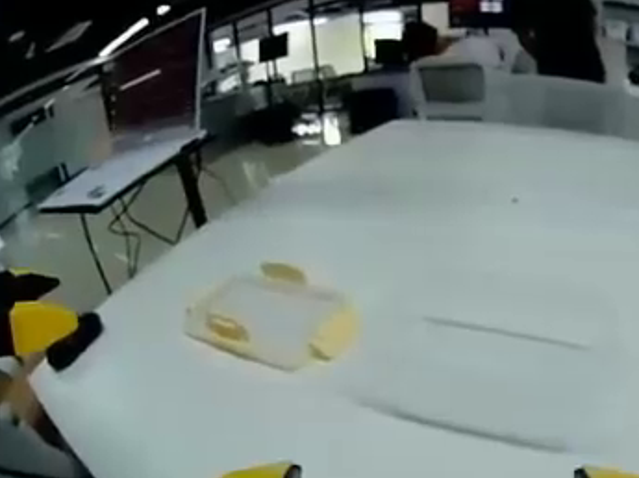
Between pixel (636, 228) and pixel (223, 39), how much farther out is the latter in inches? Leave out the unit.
205.7
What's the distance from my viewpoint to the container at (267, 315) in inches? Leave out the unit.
15.9
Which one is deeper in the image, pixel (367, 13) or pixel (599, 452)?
pixel (367, 13)
